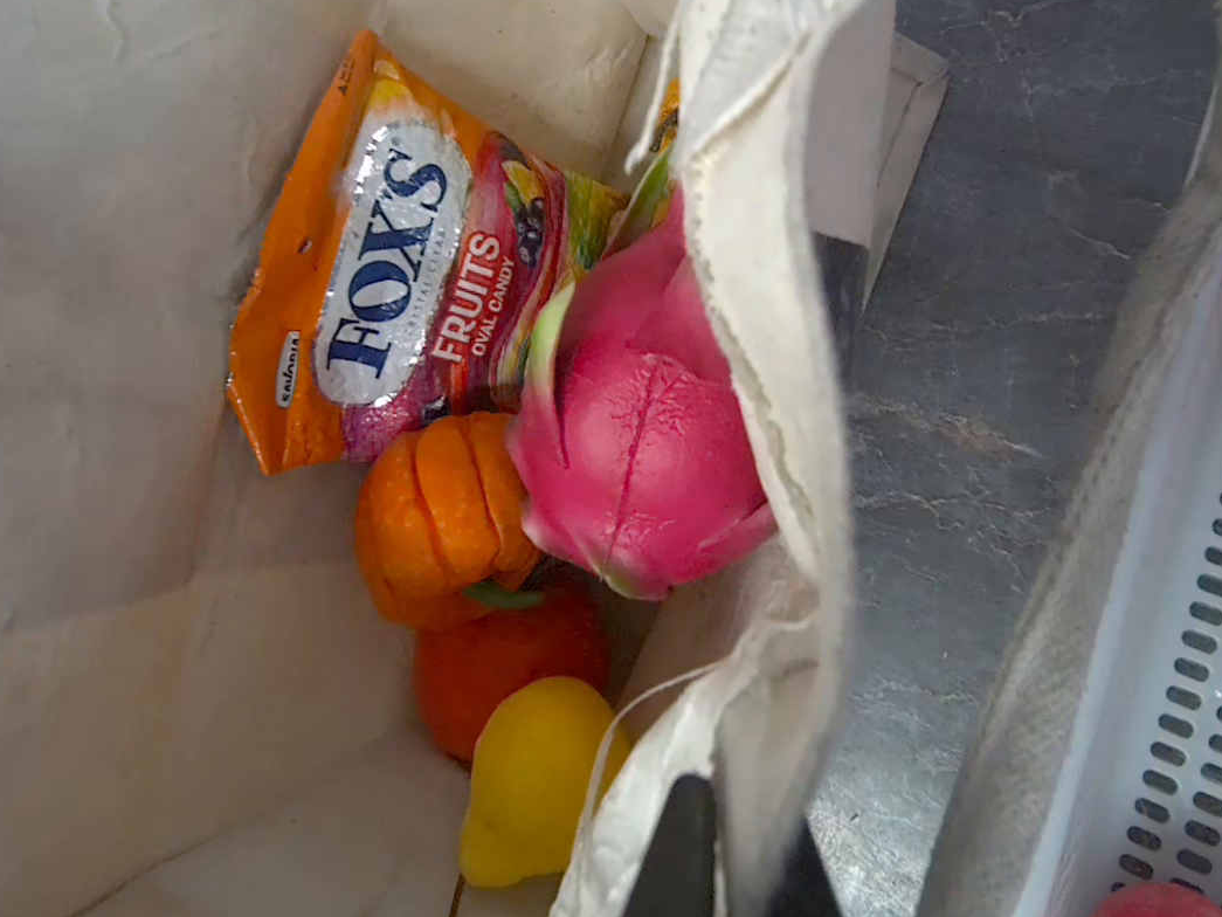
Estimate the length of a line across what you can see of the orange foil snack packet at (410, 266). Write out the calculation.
Actual span ≈ 12.2 cm
Opposite edges: (300, 465), (488, 128)
Apparent span = √((488 - 300)² + (465 - 128)²) = 386 px
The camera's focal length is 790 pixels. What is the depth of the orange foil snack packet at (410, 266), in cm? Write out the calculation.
Depth = focal length · actual span / apparent span = 790 · 12.2 / 386 = 25.0 cm
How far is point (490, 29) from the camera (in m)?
0.280
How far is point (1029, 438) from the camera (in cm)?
30.7
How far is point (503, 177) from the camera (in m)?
0.273
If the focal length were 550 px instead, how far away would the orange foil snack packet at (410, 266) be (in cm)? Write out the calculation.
Depth = focal length · actual span / apparent span = 550 · 12.2 / 386 = 17.4 cm
